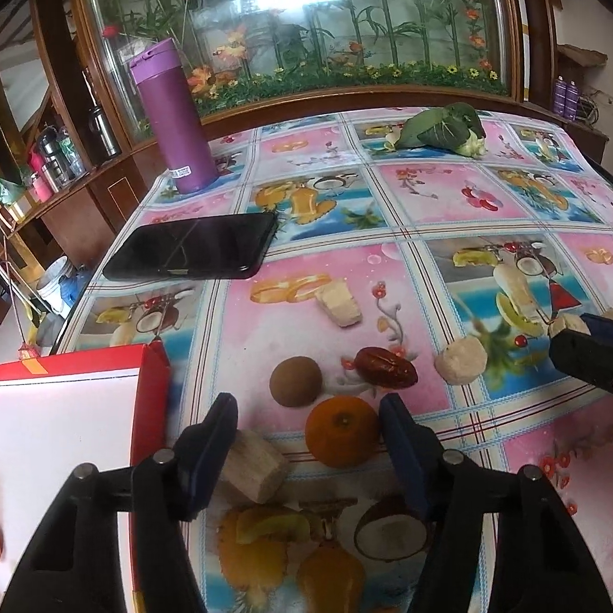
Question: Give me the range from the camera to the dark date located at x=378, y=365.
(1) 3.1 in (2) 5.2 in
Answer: 2

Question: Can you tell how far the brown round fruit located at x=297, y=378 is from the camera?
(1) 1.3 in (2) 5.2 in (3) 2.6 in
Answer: 2

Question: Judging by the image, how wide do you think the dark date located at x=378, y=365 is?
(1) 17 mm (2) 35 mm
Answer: 1

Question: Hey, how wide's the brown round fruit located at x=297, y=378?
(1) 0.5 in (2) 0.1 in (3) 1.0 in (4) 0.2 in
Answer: 3

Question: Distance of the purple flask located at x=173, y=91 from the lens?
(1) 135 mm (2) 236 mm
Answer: 2

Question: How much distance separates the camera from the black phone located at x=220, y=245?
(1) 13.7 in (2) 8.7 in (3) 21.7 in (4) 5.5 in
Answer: 2

